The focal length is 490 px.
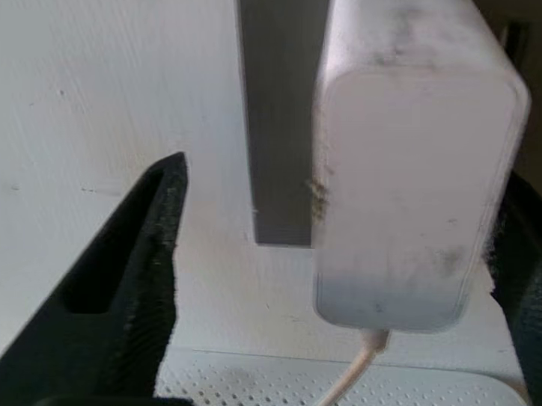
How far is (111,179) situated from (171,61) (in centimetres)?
4.8

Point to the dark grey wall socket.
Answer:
(274, 63)

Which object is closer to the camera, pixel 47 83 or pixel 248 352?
pixel 47 83

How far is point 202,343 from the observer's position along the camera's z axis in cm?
20.3

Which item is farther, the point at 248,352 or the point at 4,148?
the point at 248,352

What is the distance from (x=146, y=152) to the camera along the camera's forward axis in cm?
15.6

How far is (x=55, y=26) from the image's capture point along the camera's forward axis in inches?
5.41

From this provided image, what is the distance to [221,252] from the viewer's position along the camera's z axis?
17.7 centimetres

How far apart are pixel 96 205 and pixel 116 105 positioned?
4.0 cm

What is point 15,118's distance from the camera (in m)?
0.15

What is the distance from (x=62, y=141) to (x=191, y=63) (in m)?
0.05

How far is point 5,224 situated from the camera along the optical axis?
18.1cm

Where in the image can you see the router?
[379, 401]

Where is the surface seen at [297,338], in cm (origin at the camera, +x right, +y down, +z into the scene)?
(1.1, 5.5, 19.8)

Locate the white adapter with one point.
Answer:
[416,161]

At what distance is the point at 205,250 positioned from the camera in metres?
0.18

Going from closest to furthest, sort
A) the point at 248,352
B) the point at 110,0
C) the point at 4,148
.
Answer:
the point at 110,0 → the point at 4,148 → the point at 248,352

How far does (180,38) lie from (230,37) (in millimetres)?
14

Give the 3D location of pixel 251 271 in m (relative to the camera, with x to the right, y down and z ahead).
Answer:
(-0.007, 0.025, 0.180)

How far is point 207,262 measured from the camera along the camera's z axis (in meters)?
0.18
